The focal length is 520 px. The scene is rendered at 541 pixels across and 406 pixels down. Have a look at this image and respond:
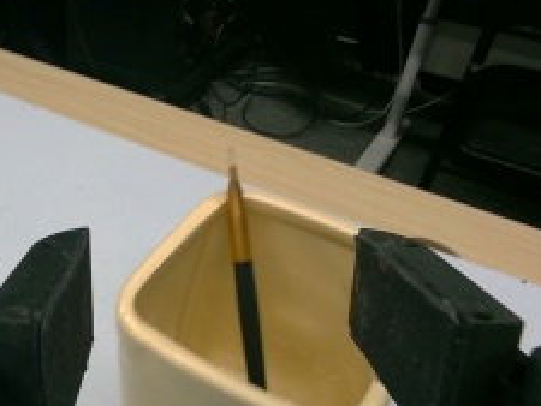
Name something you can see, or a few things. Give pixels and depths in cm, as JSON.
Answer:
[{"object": "black pencil", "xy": [244, 296], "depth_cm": 19.2}]

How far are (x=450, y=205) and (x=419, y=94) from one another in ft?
4.747

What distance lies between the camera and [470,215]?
437 millimetres

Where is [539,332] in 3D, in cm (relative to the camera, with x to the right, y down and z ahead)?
(14.9, 7.4, 31.8)

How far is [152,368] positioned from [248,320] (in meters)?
0.055

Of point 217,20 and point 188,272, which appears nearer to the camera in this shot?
point 188,272

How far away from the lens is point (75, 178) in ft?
1.224

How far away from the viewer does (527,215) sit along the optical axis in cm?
154.4

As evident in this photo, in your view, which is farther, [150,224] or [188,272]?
[150,224]

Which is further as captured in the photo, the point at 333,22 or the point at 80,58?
the point at 333,22

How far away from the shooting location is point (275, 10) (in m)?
1.948

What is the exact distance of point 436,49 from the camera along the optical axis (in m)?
1.563

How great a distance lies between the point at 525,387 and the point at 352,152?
63.92 inches

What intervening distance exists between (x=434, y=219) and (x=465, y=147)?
60.4 centimetres

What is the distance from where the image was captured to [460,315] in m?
0.074

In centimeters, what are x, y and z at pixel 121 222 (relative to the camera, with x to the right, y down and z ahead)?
(-10.1, 1.3, 34.3)

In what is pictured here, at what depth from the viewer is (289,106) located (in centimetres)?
185.2

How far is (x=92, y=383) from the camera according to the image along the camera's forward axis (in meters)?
0.246
